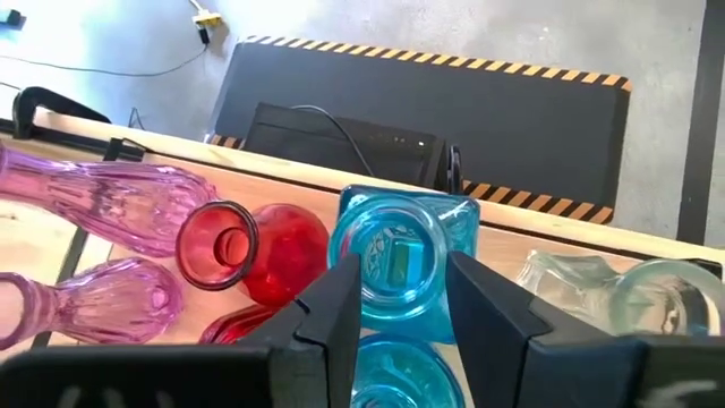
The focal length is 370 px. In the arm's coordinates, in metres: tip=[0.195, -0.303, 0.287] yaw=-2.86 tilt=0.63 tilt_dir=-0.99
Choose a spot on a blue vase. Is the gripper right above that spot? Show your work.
Blue vase: at (395, 255)
Going straight down, the gripper lands at: (414, 271)
Gap right in the image ≈ -0.007 m
Gap up in the image ≈ 0.006 m
Image right, in the arm's axes = (cos(yaw), sin(yaw)) = (cos(-2.86), sin(-2.86)) = (-0.961, -0.278)
Image up, in the arm's axes = (-sin(yaw), cos(yaw)) = (0.278, -0.961)
Move = gap right × image right + gap up × image up = -0.007 × (-0.961, -0.278) + 0.006 × (0.278, -0.961) = (0.008, -0.004) m
Target = tip + move = (0.195, -0.303) + (0.008, -0.004) = (0.203, -0.307) m
Length of the move = √(0.008² + (-0.004)²) = 0.009 m
Lined up (within 0.02 m)? 0.009 < 0.02, so yes
